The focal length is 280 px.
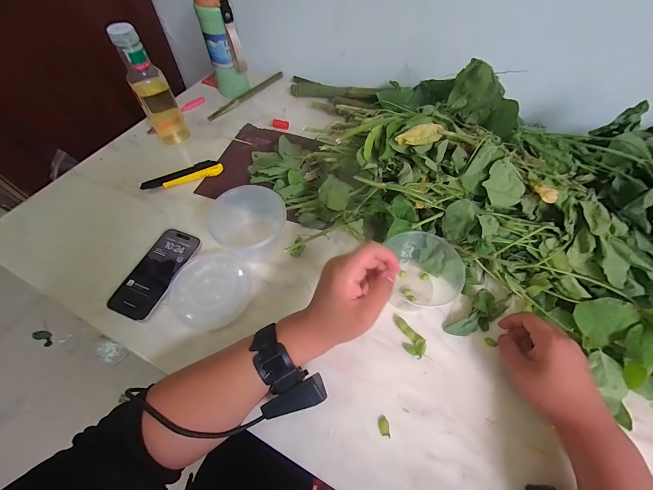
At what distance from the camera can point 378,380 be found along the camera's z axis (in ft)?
1.178

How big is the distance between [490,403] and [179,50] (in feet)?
4.007

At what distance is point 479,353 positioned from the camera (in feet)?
1.238

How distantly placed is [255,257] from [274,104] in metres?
0.456

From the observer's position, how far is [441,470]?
31.2 cm

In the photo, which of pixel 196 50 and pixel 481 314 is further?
pixel 196 50

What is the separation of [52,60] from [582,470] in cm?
96.3

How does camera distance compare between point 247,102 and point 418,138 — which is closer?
point 418,138

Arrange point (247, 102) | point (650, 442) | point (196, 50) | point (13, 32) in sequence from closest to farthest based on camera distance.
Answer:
point (650, 442), point (13, 32), point (247, 102), point (196, 50)

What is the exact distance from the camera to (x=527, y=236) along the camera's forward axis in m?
0.385

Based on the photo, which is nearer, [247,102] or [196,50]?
[247,102]

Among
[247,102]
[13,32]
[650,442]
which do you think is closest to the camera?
[650,442]

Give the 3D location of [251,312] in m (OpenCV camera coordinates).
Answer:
(-0.110, 0.099, 0.402)

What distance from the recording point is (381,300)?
27.6 centimetres

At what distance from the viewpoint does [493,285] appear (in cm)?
43.0

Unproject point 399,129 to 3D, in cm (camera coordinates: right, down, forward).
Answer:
(10.1, -15.9, 37.9)

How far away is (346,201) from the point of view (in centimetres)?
41.0

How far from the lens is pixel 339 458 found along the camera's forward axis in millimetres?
317

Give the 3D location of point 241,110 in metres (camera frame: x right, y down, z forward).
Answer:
(-0.215, -0.337, 0.692)

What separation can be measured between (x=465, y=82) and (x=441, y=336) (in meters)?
0.374

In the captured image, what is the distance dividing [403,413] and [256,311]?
0.235m

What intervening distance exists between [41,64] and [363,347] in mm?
755

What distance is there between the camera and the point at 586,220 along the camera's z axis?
14.92 inches
